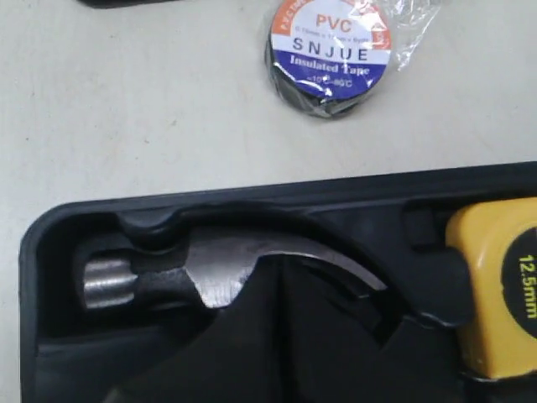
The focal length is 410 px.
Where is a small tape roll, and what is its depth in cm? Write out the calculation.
Position in the image: (329, 46)
Opposite edges: (265, 58), (388, 58)
Apparent size = 388 - 265 = 123 px
Physical size ≈ 5.0 cm
Distance = focal length · physical size / apparent size = 410 · 5.0 / 123 = 16.7 cm
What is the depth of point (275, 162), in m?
0.17
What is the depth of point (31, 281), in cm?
13.0
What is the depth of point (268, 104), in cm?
17.8
